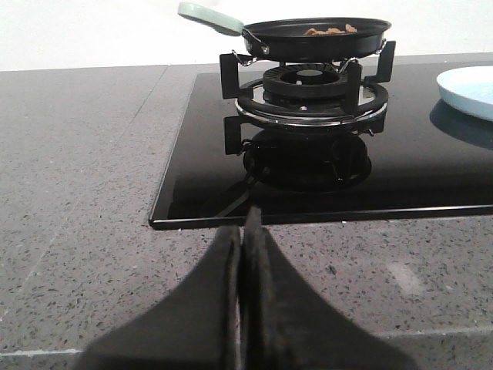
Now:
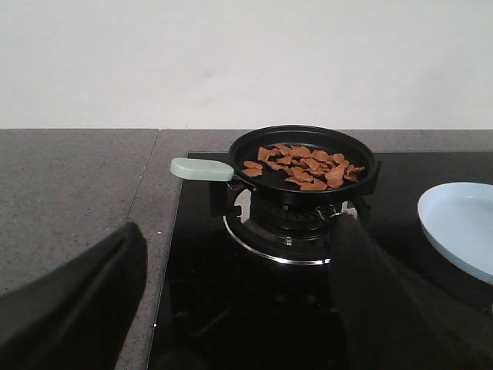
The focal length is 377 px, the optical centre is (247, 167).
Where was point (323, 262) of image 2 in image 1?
[340, 123]
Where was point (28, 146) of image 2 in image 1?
[39, 79]
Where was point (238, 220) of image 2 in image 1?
[250, 100]
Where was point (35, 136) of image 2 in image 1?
[46, 73]
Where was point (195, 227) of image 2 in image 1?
[207, 113]
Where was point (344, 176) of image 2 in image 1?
hidden
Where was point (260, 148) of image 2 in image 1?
hidden
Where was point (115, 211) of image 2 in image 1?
[125, 109]
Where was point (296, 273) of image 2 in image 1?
[314, 131]
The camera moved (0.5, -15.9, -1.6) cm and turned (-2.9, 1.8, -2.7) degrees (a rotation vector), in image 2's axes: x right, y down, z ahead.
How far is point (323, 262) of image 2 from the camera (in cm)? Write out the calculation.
In image 1: (340, 123)
Lens distortion: small
Corrected for the turn = (340, 123) rotated by (2.9, -1.8, 2.7) degrees = (331, 108)
Parallax in y = 108 - 262 = -154 px
Pixels from centre = 108 - 167 = -59 px
Depth = (focal length * move down - pixels from centre * move ahead) / parallax = (377 * (-15.9) - (-59) * (-1.6)) / (-154) = (-5994.3 - 94.4) / (-154) = -6088.7 / (-154) = 39.5 cm
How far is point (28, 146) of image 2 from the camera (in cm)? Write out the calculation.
In image 1: (39, 79)
Lens distortion: small
Corrected for the turn = (39, 79) rotated by (2.9, -1.8, 2.7) degrees = (25, 46)
Parallax in y = 46 - 146 = -100 px
Pixels from centre = 46 - 167 = -121 px
Depth = (focal length * move down - pixels from centre * move ahead) / parallax = (377 * (-15.9) - (-121) * (-1.6)) / (-100) = (-5994.3 - 193.6) / (-100) = -6187.9 / (-100) = 61.9 cm
